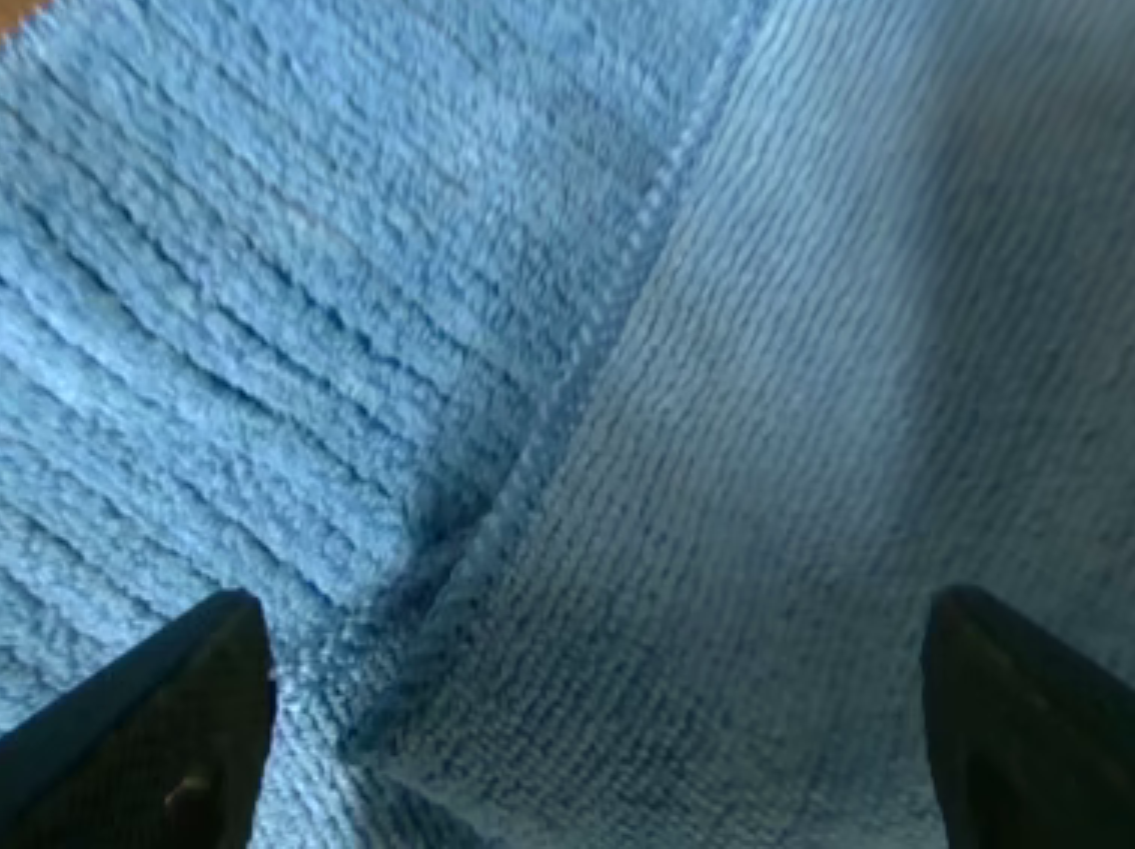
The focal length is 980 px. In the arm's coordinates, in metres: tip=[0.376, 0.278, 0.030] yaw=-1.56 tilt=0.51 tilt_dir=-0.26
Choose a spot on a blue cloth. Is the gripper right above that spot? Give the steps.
Blue cloth: pixel (665, 223)
Where the gripper would land: (545, 581)
Error right in the image ≈ 0.017 m
Error up in the image ≈ 0.049 m
Image right, in the arm's axes = (cos(yaw), sin(yaw)) = (cos(-1.56), sin(-1.56)) = (0.011, -1.000)
Image up, in the arm's axes = (-sin(yaw), cos(yaw)) = (1.000, 0.011)
Move = error right × image right + error up × image up = 0.017 × (0.011, -1.000) + 0.049 × (1.000, 0.011) = (0.049, -0.016) m
Goal = tip + move = (0.376, 0.278) + (0.049, -0.016) = (0.425, 0.262) m
Distance to move = √(0.049² + (-0.016)²) = 0.052 m
Lined up (within 0.02 m)? 0.052 ≥ 0.02, so no
